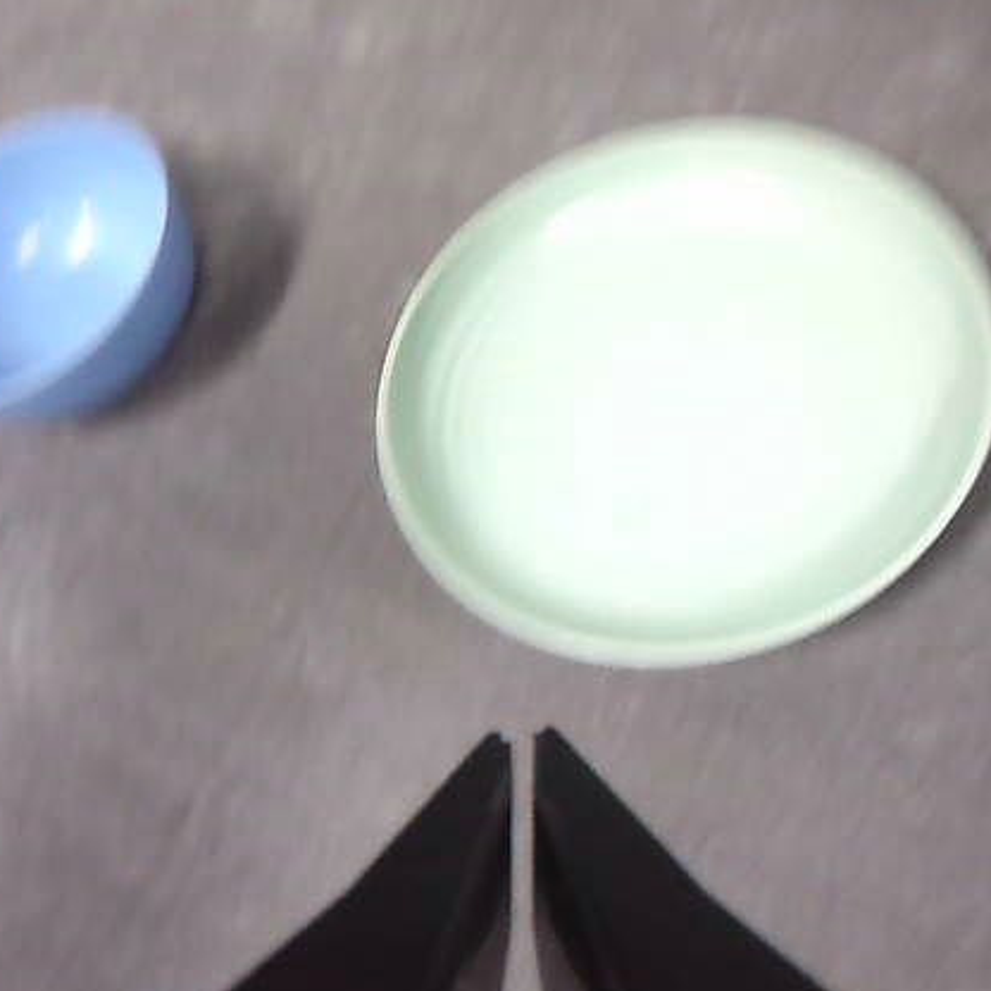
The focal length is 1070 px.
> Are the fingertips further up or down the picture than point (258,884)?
Up.
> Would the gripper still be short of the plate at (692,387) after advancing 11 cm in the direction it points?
Yes.
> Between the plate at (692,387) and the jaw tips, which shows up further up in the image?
The plate at (692,387).
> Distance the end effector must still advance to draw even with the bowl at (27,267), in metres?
0.368 m.
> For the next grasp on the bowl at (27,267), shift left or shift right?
Left.
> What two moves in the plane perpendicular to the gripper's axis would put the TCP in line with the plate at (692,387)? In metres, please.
Right: 0.060 m, then down: 0.023 m.
